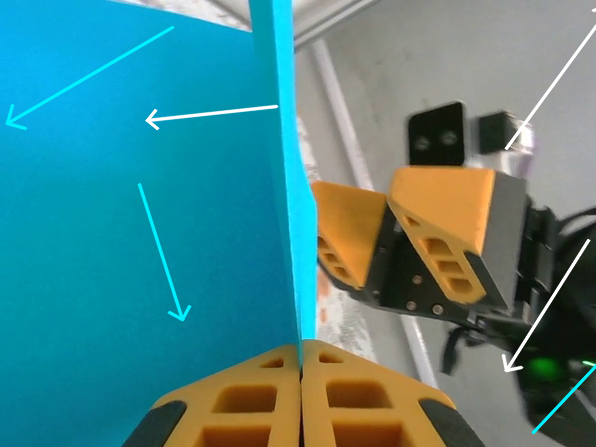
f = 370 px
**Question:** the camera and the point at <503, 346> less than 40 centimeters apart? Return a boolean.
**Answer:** true

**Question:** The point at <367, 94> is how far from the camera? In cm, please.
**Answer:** 74.7 centimeters

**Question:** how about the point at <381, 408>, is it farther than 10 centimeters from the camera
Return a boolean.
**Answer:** false

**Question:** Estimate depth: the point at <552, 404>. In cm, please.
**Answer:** 22.8 centimeters

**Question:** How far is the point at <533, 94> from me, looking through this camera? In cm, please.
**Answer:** 61.6 centimeters

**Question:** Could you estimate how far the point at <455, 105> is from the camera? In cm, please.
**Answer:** 21.5 centimeters

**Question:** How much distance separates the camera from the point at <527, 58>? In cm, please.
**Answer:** 61.4 centimeters

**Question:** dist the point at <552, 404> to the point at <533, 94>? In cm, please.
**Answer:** 56.5 centimeters

